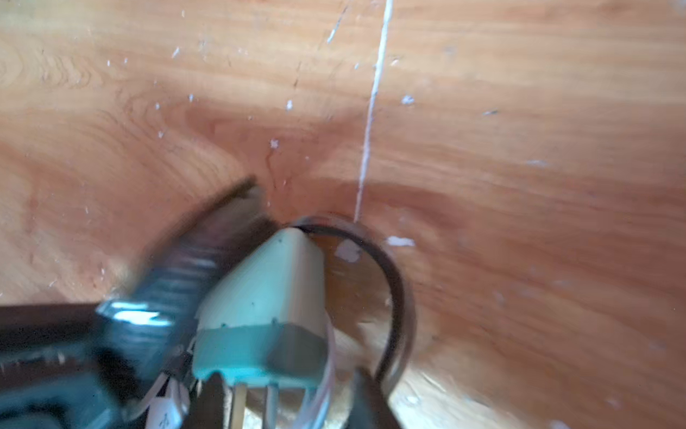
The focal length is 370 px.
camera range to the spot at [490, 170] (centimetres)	14
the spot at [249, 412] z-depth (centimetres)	16
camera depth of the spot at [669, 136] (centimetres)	12
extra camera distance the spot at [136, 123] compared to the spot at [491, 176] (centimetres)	7
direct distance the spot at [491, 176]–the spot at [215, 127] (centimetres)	13
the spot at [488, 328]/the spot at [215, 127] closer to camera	spot at [488, 328]
